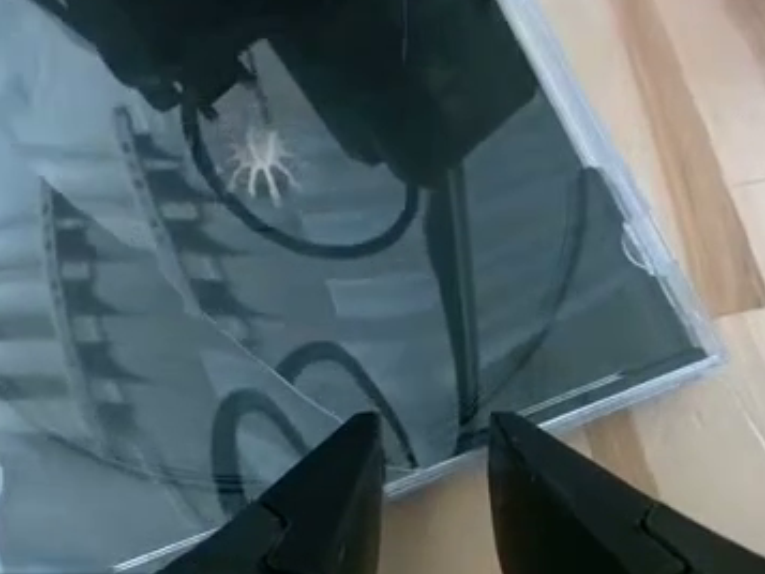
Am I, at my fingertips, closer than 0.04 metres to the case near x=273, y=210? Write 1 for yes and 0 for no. 0
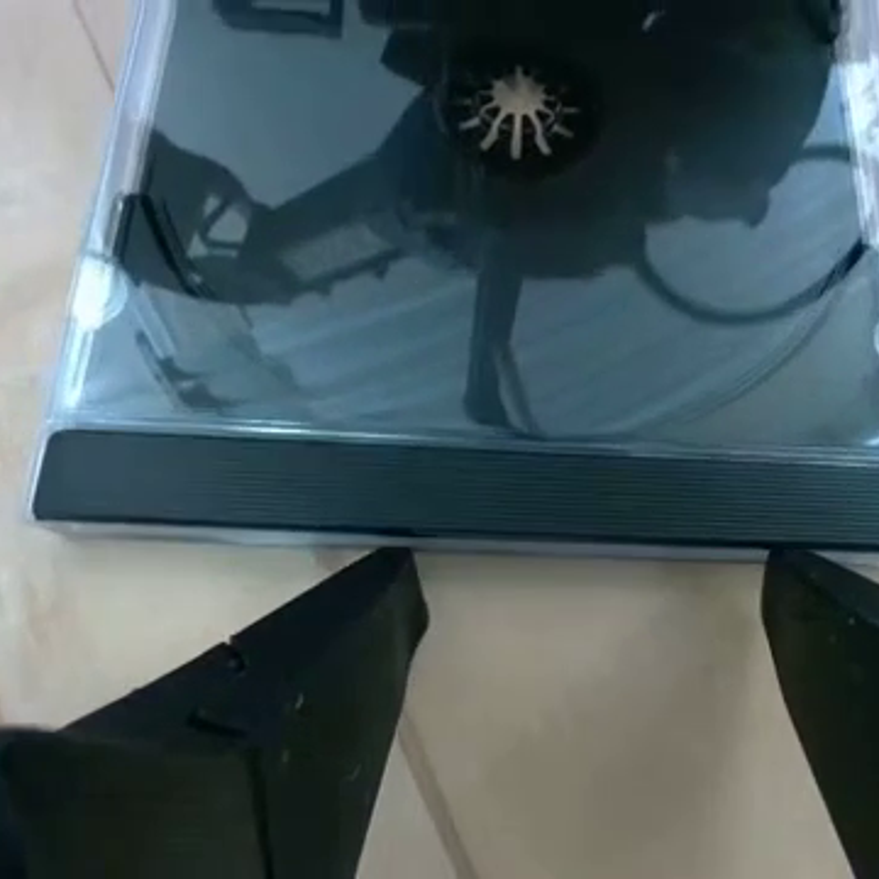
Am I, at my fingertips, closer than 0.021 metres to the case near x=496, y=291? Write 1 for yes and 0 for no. 0
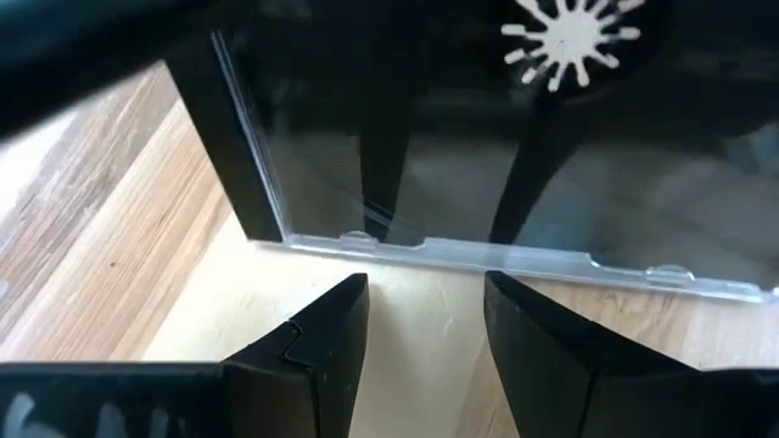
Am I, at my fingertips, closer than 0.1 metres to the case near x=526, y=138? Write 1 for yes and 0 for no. 1
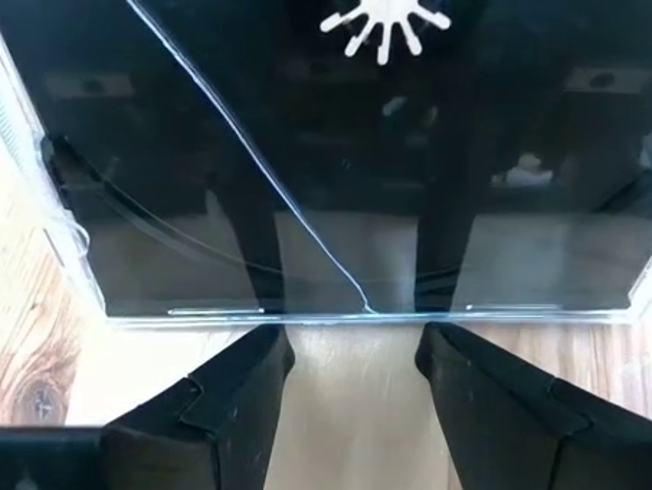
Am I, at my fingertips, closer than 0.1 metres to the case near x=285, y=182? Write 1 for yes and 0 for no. 1
